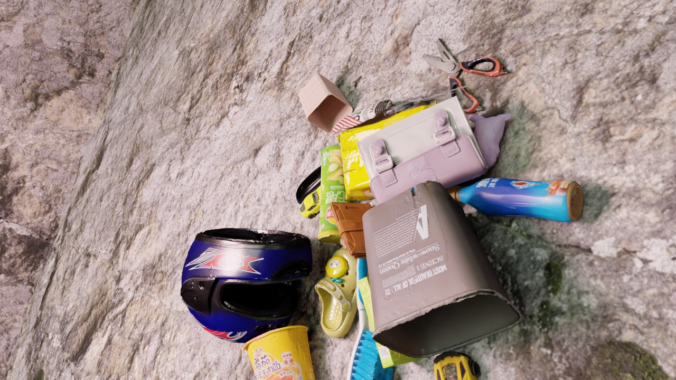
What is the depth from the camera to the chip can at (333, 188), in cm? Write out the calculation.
Edges: (335, 145), (331, 243)
Physical span parallel to the image plane: about 22.0 cm
Apparent span = sqrt((335 - 331)^2 + (243 - 145)^2) = 98 px
Focal length: about 480 px
Depth = focal length * physical span / apparent span = 480 * 22.0 / 98 = 107.8 cm
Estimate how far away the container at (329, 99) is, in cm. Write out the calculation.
Edges: (306, 83), (339, 121)
Physical span parallel to the image plane: about 12.5 cm
Apparent span = sqrt((339 - 306)^2 + (121 - 83)^2) = 50 px
Depth = focal length * physical span / apparent span = 480 * 12.5 / 50 = 120.0 cm
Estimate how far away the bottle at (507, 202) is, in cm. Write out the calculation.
Edges: (450, 194), (583, 199)
Physical span parallel to the image plane: about 22.2 cm
Apparent span = sqrt((583 - 450)^2 + (199 - 194)^2) = 133 px
Depth = focal length * physical span / apparent span = 480 * 22.2 / 133 = 80.1 cm
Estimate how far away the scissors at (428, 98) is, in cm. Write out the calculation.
Edges: (384, 112), (464, 87)
Physical span parallel to the image plane: about 16.8 cm
Apparent span = sqrt((464 - 384)^2 + (112 - 87)^2) = 84 px
Depth = focal length * physical span / apparent span = 480 * 16.8 / 84 = 96.0 cm
